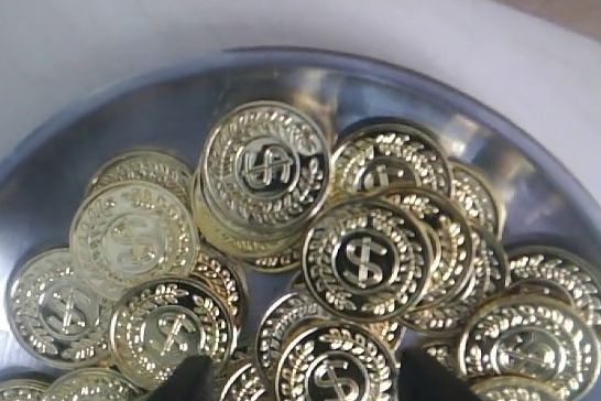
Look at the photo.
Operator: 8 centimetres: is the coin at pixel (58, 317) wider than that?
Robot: no
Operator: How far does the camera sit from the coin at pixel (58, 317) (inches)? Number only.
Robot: 6.1
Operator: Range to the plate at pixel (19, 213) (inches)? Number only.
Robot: 6.0
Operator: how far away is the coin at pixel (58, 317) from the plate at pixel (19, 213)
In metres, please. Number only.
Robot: 0.031
